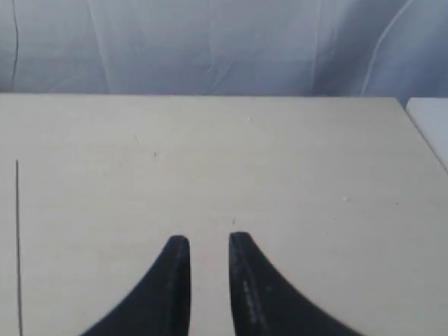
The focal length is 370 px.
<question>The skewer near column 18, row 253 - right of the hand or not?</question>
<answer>no</answer>
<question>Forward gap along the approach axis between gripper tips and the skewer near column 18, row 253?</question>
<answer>Projected onto the approach axis, the distance from the fingertips to the skewer near column 18, row 253 comes to 309 mm.</answer>
